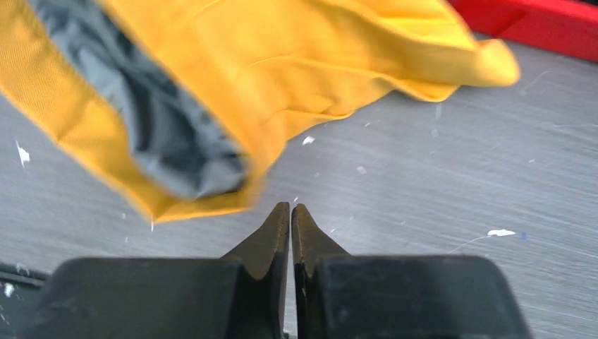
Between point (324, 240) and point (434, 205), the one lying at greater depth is point (434, 205).
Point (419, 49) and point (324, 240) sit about 23 cm from each other.
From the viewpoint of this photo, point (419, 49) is 26 cm away.
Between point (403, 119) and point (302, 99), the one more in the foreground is point (302, 99).
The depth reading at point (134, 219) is 30 cm.
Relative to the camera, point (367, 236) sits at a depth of 32 cm.
